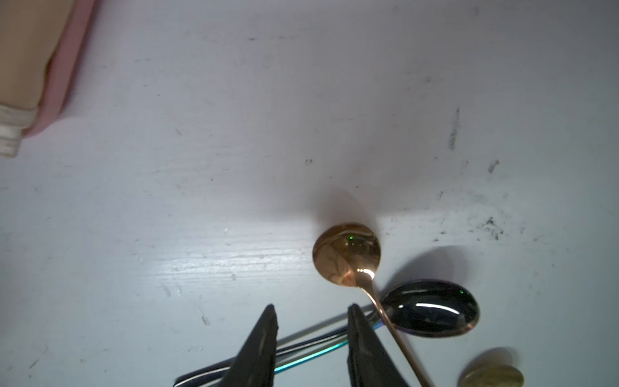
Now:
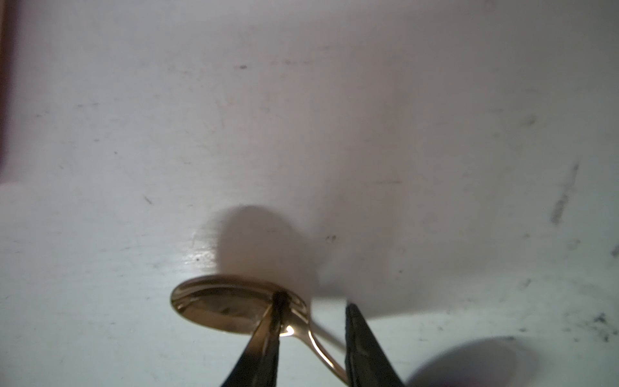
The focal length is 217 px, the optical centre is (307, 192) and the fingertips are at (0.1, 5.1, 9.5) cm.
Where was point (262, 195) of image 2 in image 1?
[262, 128]
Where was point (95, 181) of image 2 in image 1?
[140, 116]
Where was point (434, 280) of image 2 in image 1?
[381, 194]
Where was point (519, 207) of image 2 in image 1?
[429, 138]
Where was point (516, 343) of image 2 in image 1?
[441, 244]
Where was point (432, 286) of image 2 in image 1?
[380, 199]
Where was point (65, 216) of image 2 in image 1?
[112, 144]
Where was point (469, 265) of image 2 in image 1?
[403, 181]
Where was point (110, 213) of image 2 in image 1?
[148, 142]
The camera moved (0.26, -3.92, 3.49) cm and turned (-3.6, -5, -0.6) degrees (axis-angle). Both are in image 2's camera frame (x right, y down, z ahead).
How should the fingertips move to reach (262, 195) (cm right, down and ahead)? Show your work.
In image 1: (262, 128)
Lens distortion: small
Without the rotation = (262, 128) rotated by (3.6, 5, 0.6) degrees = (281, 114)
Shift in y = 114 - 195 = -81 px
Pixels from centre = 114 - 192 = -78 px
Depth = (focal length × move down - pixels from centre × move ahead) / shift = (217 × (-3.92) - (-78) × 3.49) / (-81) = (-850.64 - (-272.22)) / (-81) = -578.42 / (-81) = 7.1 cm
Right of the camera = (x - centre x) × depth / focal length = (262 - 307) × 7.1 / 217 = -1.5 cm
Down from the camera = (y - centre y) × depth / focal length = (195 - 192) × 7.1 / 217 = 0.1 cm
From the fingertips = (right, down, depth) - fingertips = (-1.5, 0.1, 7.1) - (0.1, 5.1, 9.5) = (-1.6, -5.0, -2.4) cm
Between the fingers? no
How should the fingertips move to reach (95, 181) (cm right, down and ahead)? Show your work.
In image 1: (140, 116)
Lens distortion: small, but non-square pixels can throw off triangulation
Estimated depth ≈ 7.7 cm
Right of the camera = (x - centre x) × depth / focal length = (95 - 307) × 7.7 / 217 = -7.5 cm
Down from the camera = (y - centre y) × depth / focal length = (181 - 192) × 7.7 / 217 = -0.4 cm
From the fingertips = (right, down, depth) - fingertips = (-7.5, -0.4, 7.7) - (0.1, 5.1, 9.5) = (-7.6, -5.5, -1.8) cm
Between the fingers? no
